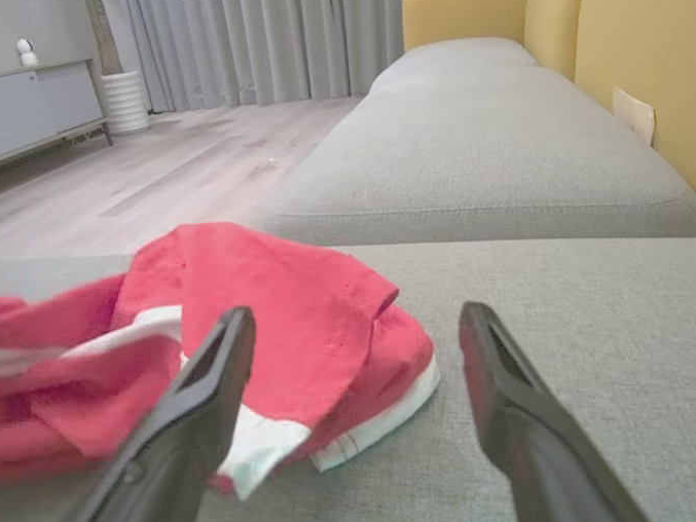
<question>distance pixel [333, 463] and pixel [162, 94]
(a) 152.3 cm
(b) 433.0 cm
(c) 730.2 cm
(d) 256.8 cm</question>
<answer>b</answer>
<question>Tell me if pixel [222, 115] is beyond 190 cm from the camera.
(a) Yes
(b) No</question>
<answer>a</answer>
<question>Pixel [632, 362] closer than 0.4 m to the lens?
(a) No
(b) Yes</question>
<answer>b</answer>
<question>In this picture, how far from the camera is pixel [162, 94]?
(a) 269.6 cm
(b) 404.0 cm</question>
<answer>b</answer>
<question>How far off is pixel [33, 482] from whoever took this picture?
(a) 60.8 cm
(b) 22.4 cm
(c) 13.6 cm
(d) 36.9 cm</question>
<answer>b</answer>
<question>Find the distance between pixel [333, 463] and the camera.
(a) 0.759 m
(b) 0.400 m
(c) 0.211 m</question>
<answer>c</answer>
